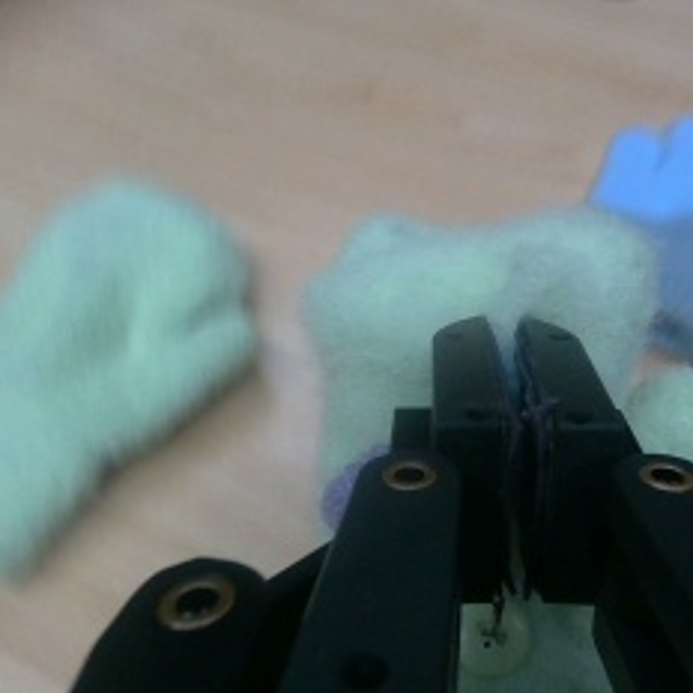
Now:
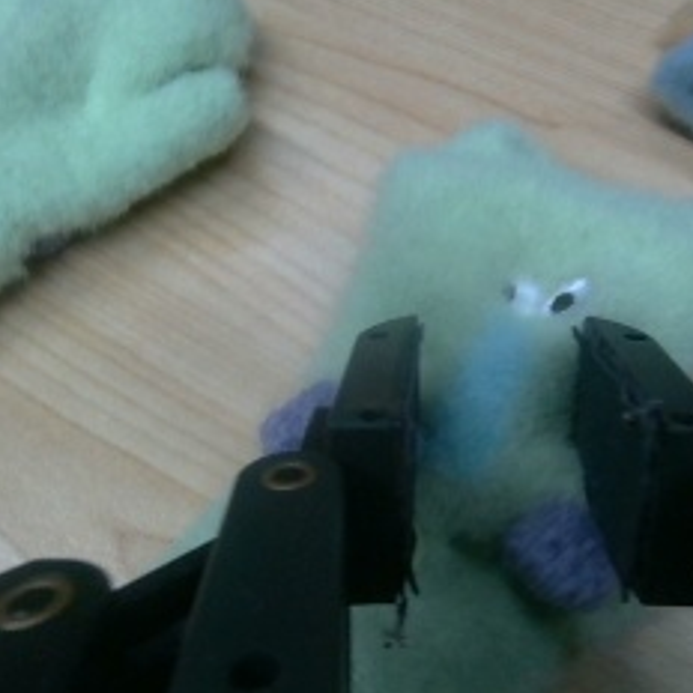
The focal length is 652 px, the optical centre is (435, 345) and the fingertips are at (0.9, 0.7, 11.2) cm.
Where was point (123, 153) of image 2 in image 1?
[169, 386]
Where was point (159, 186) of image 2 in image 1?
[196, 408]
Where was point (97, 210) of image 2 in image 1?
[152, 433]
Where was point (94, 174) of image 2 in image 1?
[148, 405]
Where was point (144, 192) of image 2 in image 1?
[185, 412]
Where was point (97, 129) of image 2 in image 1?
[142, 365]
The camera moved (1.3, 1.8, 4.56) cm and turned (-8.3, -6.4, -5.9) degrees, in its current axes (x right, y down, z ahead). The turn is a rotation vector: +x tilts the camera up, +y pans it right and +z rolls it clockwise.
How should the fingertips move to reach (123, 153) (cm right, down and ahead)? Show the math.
Same point in image 1: (169, 386)
Lens distortion: small
Without the rotation = (169, 386) rotated by (8.3, 6.4, 5.9) degrees = (252, 269)
Parallax in x = 252 - 123 = 129 px
Pixels from centre = 252 - 435 = -183 px
Depth = (focal length * move right - pixels from centre * move ahead) / parallax = (652 * 1.3 - (-183) * 4.56) / 129 = (847.6 - (-834.48)) / 129 = 1682.08 / 129 = 13.0 cm
Right of the camera = (x - centre x) * depth / focal length = (123 - 435) * 13.0 / 652 = -6.2 cm
Down from the camera = (y - centre y) * depth / focal length = (153 - 345) * 13.0 / 652 = -3.8 cm
Offset = (right, down, depth) - fingertips = (-6.2, -3.8, 13.0) - (0.9, 0.7, 11.2) = (-7.1, -4.5, 1.8) cm
If I closed now, would that point be between the fingertips? no
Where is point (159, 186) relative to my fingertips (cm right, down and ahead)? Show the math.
Same point in image 1: (196, 408)
Lens distortion: small
Without the rotation = (196, 408) rotated by (8.3, 6.4, 5.9) degrees = (276, 293)
Parallax in x = 276 - 159 = 117 px
Pixels from centre = 276 - 435 = -159 px
Depth = (focal length * move right - pixels from centre * move ahead) / parallax = (652 * 1.3 - (-159) * 4.56) / 117 = (847.6 - (-725.04)) / 117 = 1572.64 / 117 = 13.4 cm
Right of the camera = (x - centre x) * depth / focal length = (159 - 435) * 13.4 / 652 = -5.7 cm
Down from the camera = (y - centre y) * depth / focal length = (186 - 345) * 13.4 / 652 = -3.3 cm
Offset = (right, down, depth) - fingertips = (-5.7, -3.3, 13.4) - (0.9, 0.7, 11.2) = (-6.6, -4.0, 2.2) cm
If I closed now, would that point be between the fingertips? no
